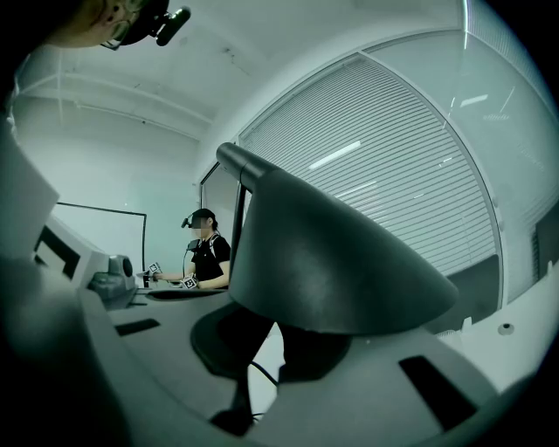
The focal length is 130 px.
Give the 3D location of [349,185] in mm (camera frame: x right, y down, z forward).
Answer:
(301, -155, 520)

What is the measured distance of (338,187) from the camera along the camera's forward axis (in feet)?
1.808

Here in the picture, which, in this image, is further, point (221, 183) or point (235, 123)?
point (221, 183)

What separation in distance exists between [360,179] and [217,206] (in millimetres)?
2070

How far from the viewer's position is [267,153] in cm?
85.0

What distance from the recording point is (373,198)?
0.458 meters

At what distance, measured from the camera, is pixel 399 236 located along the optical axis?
0.387 m

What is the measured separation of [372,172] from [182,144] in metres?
2.525

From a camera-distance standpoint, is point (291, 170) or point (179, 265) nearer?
point (291, 170)

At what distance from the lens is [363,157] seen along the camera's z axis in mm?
486

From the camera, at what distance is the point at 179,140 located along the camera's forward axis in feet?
5.372

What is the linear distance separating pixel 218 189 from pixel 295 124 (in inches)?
72.42

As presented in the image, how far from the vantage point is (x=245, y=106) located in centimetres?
109.9

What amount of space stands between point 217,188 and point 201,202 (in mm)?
665

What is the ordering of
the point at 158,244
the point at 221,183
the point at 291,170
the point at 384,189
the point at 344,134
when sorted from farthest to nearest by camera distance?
the point at 221,183 > the point at 158,244 > the point at 291,170 > the point at 344,134 > the point at 384,189

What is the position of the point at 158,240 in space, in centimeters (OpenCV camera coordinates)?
(-131.2, 20.7, 111.8)

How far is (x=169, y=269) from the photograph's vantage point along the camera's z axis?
1.126 m

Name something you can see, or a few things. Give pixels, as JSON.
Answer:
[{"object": "shade", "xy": [336, 257]}]
